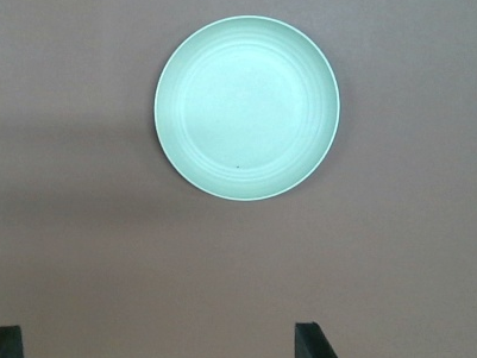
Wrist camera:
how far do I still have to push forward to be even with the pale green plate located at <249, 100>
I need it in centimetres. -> 42 cm
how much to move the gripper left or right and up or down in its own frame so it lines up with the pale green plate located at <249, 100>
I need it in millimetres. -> right 89 mm and up 92 mm
